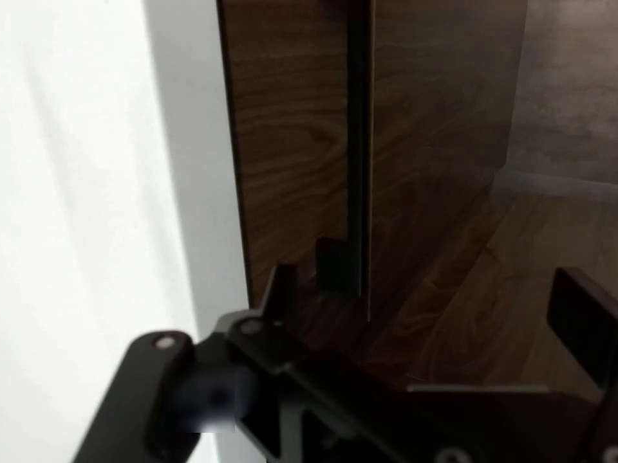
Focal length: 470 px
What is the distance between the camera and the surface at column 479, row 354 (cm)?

44 centimetres

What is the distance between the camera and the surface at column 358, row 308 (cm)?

39 centimetres

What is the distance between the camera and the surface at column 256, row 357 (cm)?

10 centimetres

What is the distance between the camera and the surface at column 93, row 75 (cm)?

19 centimetres

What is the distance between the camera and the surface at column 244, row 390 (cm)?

12 centimetres

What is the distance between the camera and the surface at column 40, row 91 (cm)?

21 centimetres

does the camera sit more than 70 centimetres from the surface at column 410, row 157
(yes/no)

No

